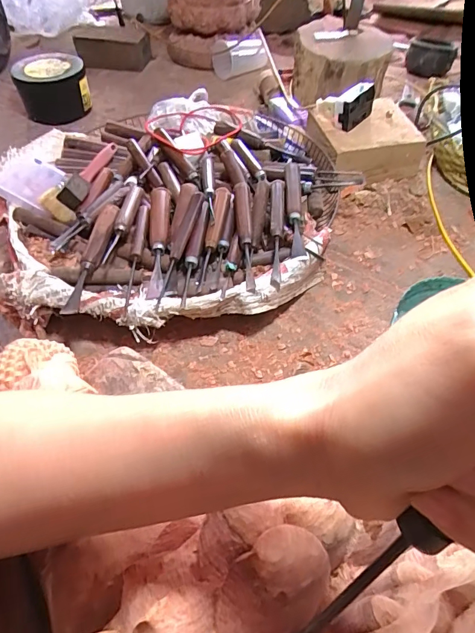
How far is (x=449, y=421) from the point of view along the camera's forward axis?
0.090 metres

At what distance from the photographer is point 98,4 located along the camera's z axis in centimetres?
144.5

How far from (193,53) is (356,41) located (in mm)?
397

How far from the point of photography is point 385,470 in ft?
0.335

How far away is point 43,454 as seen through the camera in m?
0.159

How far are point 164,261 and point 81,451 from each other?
405mm

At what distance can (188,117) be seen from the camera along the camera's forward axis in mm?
761

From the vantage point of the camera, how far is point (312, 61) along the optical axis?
2.761 ft

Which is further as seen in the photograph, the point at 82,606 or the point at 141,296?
the point at 141,296

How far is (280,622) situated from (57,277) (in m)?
0.471

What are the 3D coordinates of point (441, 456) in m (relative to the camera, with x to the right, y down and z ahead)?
(0.047, 0.032, 0.096)

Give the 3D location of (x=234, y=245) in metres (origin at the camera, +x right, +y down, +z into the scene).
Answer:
(-0.004, -0.093, 0.550)

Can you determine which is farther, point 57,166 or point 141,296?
point 57,166

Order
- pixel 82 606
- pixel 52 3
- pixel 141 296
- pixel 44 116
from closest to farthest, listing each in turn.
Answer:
1. pixel 82 606
2. pixel 141 296
3. pixel 44 116
4. pixel 52 3

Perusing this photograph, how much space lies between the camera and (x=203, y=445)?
5.25 inches

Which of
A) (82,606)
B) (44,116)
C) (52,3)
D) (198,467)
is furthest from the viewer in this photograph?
(52,3)

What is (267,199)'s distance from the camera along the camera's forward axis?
599mm

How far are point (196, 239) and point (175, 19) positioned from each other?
859 millimetres

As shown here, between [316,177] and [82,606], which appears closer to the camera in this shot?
[82,606]

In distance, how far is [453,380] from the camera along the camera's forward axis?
3.37 inches

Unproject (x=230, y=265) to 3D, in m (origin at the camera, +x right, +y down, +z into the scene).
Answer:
(-0.009, -0.063, 0.520)

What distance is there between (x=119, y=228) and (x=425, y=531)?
48.4 cm

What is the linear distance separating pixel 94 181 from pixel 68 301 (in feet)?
0.778
